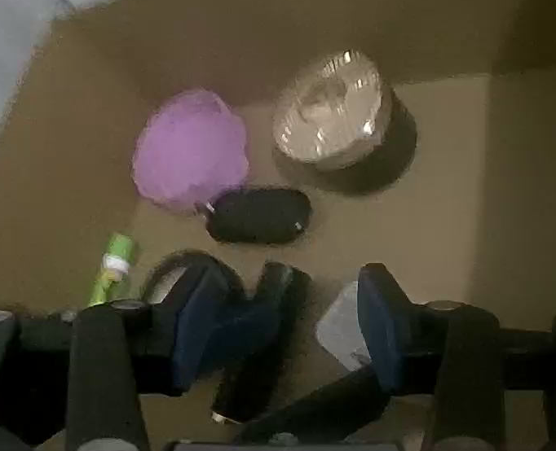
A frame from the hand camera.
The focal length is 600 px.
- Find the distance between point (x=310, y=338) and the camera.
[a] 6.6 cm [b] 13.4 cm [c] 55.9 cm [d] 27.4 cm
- d
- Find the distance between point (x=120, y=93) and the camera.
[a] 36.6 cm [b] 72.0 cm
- a
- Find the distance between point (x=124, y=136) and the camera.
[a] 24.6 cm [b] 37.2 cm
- b
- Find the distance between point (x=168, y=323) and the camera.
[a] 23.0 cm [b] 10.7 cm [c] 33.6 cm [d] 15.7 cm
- b
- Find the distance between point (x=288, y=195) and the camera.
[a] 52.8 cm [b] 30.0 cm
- b
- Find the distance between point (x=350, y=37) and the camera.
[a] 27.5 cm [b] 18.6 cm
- a
